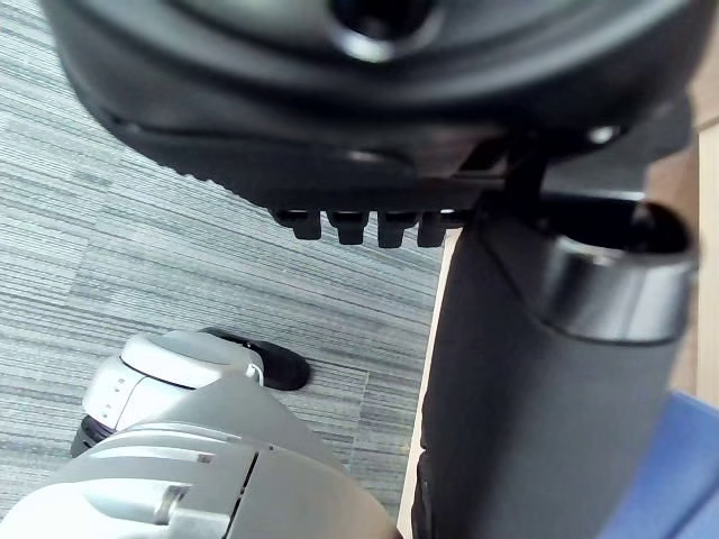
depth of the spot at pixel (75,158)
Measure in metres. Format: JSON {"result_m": 0.495}
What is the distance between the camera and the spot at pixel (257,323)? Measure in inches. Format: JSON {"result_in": 22.4}
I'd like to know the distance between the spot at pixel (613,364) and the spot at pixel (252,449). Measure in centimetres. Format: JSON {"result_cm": 10.7}
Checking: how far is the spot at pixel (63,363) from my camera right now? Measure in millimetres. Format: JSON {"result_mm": 468}
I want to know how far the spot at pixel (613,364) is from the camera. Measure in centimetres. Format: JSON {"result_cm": 4.1}
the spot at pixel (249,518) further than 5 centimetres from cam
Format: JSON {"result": true}
